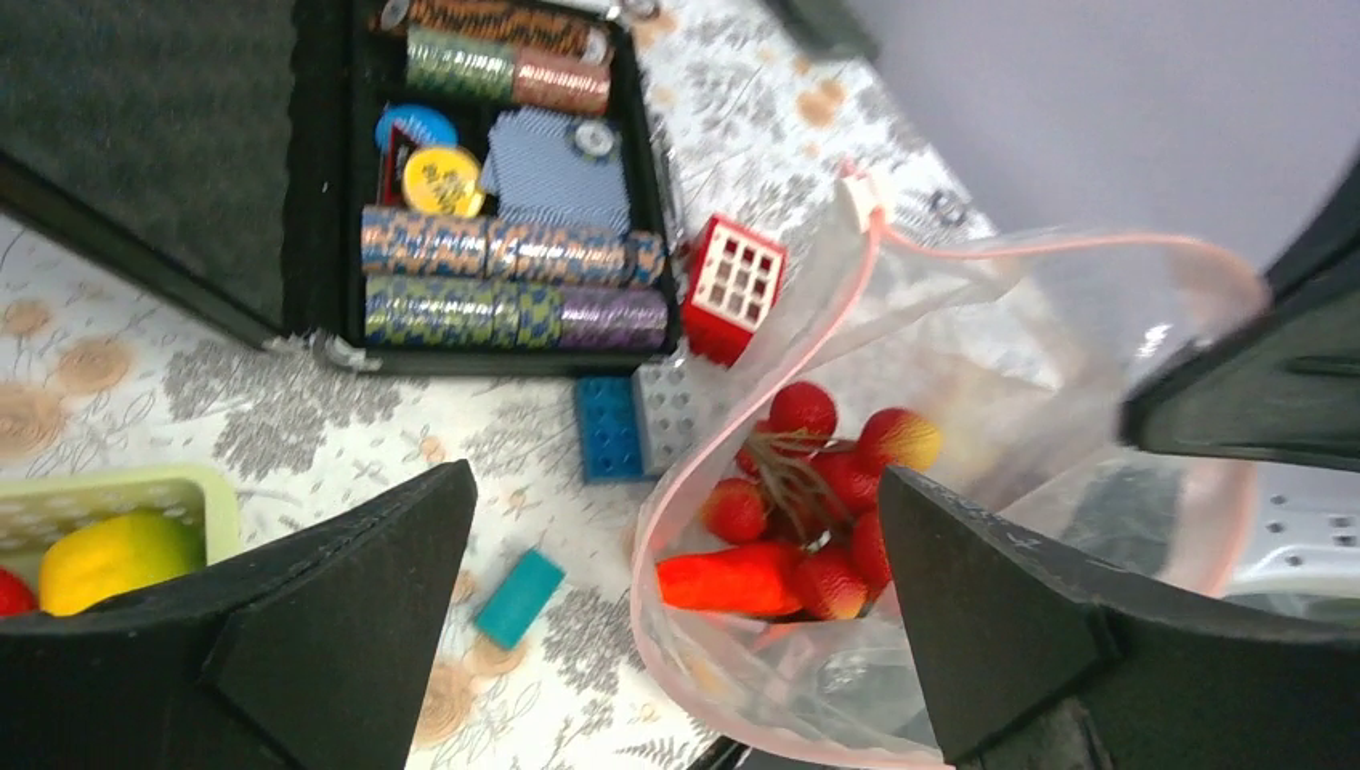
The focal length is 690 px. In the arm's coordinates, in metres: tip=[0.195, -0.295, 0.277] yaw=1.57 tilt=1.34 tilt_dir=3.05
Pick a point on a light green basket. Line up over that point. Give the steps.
Light green basket: at (48, 506)
Spot straight below the gripper: (486, 622)
Gap right in the image ≈ -0.177 m
Gap up in the image ≈ 0.025 m
Image right, in the arm's axes = (cos(yaw), sin(yaw)) = (cos(1.57), sin(1.57)) = (0.001, 1.000)
Image up, in the arm's axes = (-sin(yaw), cos(yaw)) = (-1.000, 0.001)
Move = gap right × image right + gap up × image up = -0.177 × (0.001, 1.000) + 0.025 × (-1.000, 0.001) = (-0.025, -0.177) m
Goal = tip + move = (0.195, -0.295) + (-0.025, -0.177) = (0.170, -0.472) m
Length of the move = √((-0.025)² + (-0.177)²) = 0.179 m
Lined up to begin with (within 0.02 m)? 0.179 ≥ 0.02, so no
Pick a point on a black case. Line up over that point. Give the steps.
Black case: at (191, 111)
Spot straight below the gripper: (486, 622)
Gap right in the image ≈ -0.171 m
Gap up in the image ≈ 0.198 m
Image right, in the arm's axes = (cos(yaw), sin(yaw)) = (cos(1.57), sin(1.57)) = (0.001, 1.000)
Image up, in the arm's axes = (-sin(yaw), cos(yaw)) = (-1.000, 0.001)
Move = gap right × image right + gap up × image up = -0.171 × (0.001, 1.000) + 0.198 × (-1.000, 0.001) = (-0.198, -0.171) m
Goal = tip + move = (0.195, -0.295) + (-0.198, -0.171) = (-0.003, -0.466) m
Length of the move = √((-0.198)² + (-0.171)²) = 0.262 m
Lined up to begin with (within 0.02 m)? 0.262 ≥ 0.02, so no
